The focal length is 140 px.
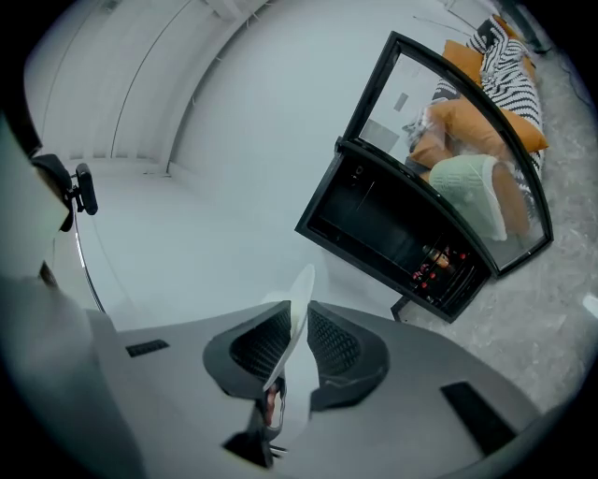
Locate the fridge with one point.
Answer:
(392, 233)

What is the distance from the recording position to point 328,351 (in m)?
0.077

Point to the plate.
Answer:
(300,299)
